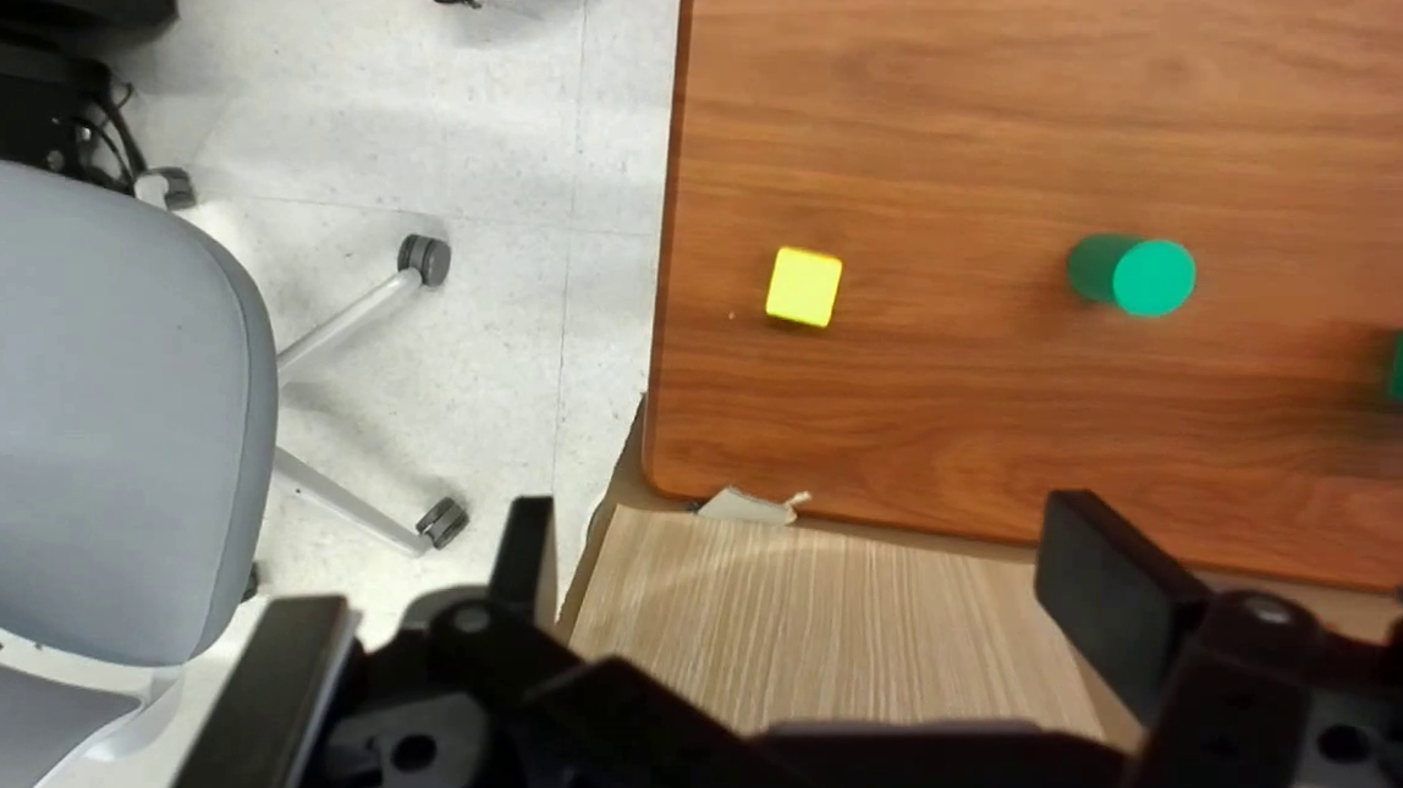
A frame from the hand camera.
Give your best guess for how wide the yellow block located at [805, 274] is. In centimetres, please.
3.0 cm
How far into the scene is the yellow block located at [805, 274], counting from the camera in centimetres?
41.8 cm
